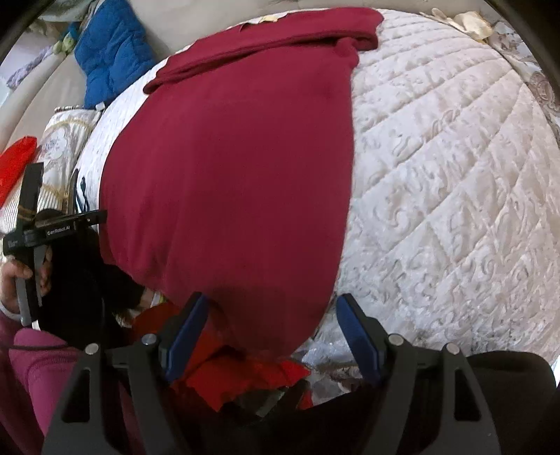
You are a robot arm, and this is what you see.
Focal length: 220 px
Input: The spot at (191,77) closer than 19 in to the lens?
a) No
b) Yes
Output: b) Yes
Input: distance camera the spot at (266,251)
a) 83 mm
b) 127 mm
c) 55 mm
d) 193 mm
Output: b) 127 mm
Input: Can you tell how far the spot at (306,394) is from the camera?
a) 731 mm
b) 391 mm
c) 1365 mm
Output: b) 391 mm
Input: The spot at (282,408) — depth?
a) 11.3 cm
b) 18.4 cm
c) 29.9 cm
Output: c) 29.9 cm
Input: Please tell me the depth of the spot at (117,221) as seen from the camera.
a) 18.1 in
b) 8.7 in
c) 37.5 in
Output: b) 8.7 in
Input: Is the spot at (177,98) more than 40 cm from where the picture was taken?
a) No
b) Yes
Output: a) No
